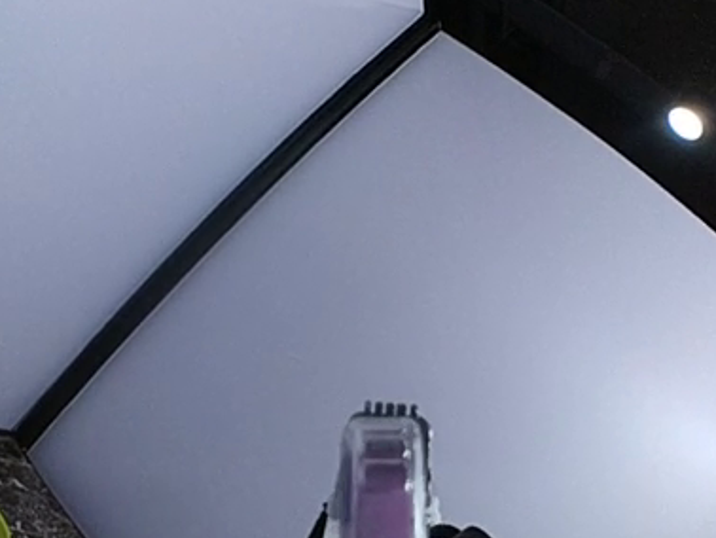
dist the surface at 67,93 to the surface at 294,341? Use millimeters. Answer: ~467 millimeters
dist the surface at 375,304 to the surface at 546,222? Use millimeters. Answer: ~270 millimeters
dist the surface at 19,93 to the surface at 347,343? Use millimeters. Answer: ~539 millimeters
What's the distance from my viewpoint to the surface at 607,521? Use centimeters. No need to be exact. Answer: ~76 centimeters
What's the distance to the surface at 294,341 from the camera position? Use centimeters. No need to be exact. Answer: ~92 centimeters
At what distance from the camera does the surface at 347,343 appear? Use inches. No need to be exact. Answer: ~36 inches
